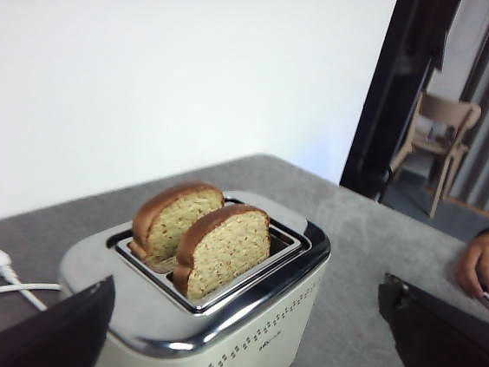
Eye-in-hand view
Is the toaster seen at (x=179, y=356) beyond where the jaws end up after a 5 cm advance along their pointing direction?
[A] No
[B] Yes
[B]
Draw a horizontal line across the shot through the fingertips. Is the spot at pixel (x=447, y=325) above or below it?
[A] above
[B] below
[B]
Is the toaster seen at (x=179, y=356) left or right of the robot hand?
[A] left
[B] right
[A]
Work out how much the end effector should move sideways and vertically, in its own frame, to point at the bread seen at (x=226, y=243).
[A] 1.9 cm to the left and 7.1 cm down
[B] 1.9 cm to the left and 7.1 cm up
[A]
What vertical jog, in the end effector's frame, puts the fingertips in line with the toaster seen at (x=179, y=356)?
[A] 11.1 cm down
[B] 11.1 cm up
[A]
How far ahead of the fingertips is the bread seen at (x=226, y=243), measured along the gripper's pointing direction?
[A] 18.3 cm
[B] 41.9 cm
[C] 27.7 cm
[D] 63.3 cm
[A]
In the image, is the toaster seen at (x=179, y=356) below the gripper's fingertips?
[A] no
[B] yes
[B]
